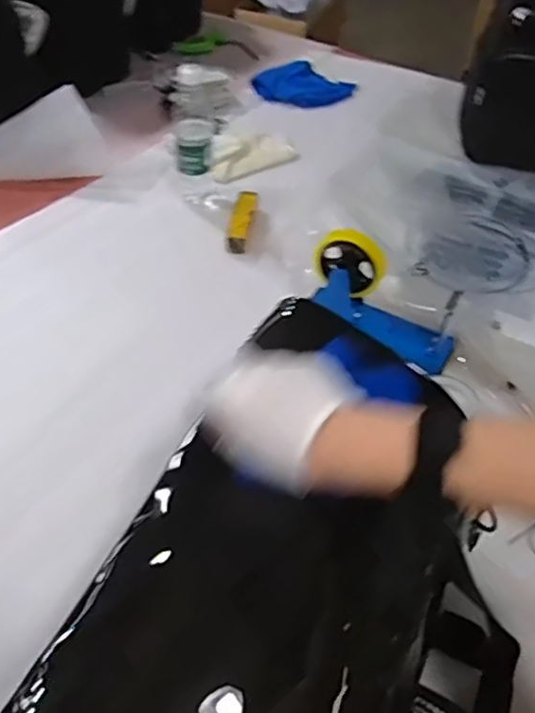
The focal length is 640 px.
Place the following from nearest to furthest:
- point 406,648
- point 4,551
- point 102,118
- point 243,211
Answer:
1. point 406,648
2. point 4,551
3. point 243,211
4. point 102,118

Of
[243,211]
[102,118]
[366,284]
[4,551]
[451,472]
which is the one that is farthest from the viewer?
[102,118]

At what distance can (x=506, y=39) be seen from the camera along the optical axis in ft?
3.417

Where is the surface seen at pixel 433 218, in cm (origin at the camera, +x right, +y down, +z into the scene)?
(27.3, -23.0, 106.7)

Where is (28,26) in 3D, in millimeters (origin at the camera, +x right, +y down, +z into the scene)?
(-444, -615, 1160)

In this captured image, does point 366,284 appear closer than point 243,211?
Yes

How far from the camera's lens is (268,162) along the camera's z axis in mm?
1153

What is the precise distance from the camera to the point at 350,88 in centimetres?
138.7

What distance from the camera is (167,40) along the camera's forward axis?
4.831ft

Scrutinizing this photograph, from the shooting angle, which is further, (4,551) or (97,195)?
(97,195)

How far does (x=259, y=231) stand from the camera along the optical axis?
3.372 feet

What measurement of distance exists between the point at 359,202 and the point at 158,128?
0.481m

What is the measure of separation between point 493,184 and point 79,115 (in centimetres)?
74.5

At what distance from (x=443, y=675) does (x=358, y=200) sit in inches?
27.63

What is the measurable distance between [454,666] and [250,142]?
914 mm

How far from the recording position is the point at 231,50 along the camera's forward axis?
148.3 cm

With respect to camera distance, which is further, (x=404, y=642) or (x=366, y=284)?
(x=366, y=284)

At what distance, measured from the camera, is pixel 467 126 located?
120.9cm

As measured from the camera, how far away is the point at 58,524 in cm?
80.3

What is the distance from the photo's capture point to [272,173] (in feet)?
3.779

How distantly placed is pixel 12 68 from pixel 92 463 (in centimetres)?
79.1

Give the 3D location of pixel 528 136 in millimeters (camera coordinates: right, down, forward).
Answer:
(460, -389, 1139)

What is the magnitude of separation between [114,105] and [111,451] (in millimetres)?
790
